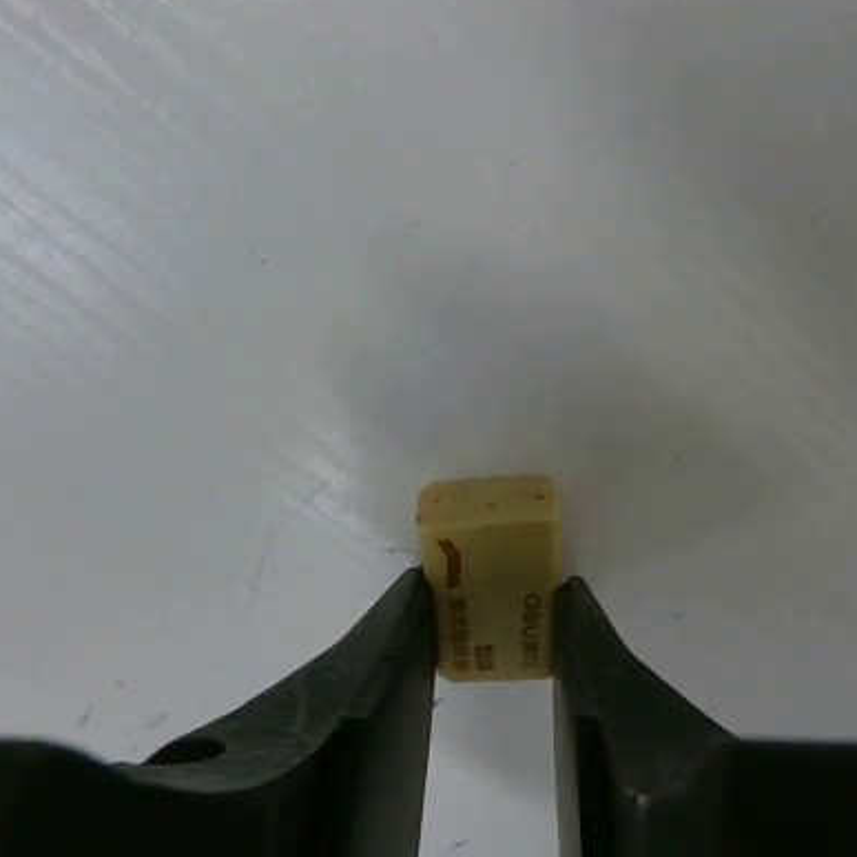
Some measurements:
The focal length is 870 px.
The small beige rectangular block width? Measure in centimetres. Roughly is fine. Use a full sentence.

The estimated width of the small beige rectangular block is 2 centimeters.

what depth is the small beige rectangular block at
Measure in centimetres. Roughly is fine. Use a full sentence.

As far as I can tell, the small beige rectangular block is 14 centimeters from the camera.

